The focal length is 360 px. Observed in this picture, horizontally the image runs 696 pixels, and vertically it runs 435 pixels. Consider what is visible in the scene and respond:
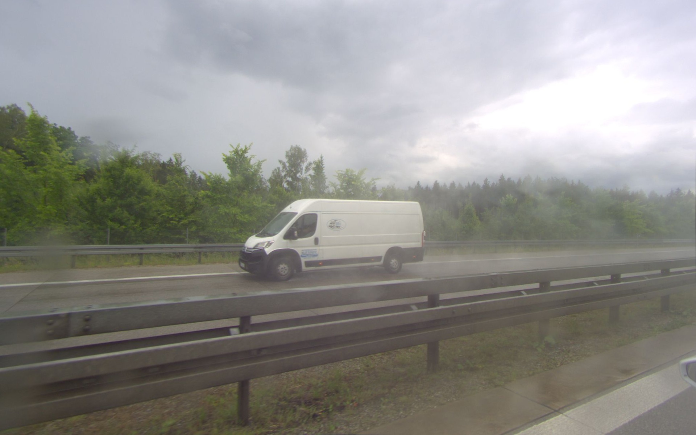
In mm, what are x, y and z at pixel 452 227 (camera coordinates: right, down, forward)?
(3950, 270, 13817)

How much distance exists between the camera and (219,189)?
1818cm

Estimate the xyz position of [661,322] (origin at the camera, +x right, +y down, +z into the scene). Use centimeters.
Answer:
(486, 154, 558)

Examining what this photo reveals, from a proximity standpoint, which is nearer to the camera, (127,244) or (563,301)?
(563,301)

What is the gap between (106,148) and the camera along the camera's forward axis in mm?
15177

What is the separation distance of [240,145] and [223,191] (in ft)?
7.73

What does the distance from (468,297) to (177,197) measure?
15988mm

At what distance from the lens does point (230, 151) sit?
1781 centimetres

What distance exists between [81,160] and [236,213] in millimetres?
6819

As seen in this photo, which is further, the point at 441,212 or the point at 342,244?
the point at 441,212

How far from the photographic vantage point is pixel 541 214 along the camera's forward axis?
106 ft

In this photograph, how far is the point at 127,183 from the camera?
15.3 m

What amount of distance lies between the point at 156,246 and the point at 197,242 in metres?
1.43

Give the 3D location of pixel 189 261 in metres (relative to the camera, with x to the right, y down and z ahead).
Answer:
(-6.18, 1.53, 13.69)

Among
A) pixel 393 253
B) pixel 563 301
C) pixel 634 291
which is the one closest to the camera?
pixel 563 301

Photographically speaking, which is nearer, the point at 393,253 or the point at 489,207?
the point at 393,253

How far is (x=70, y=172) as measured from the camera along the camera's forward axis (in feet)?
47.5

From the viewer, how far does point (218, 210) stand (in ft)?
57.5

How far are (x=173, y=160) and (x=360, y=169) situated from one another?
1055cm

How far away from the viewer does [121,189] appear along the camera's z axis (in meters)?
15.5

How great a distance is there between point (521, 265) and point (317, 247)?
765cm

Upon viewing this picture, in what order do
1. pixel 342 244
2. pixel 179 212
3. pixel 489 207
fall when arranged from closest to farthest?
pixel 342 244 < pixel 179 212 < pixel 489 207

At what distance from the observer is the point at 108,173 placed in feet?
50.0
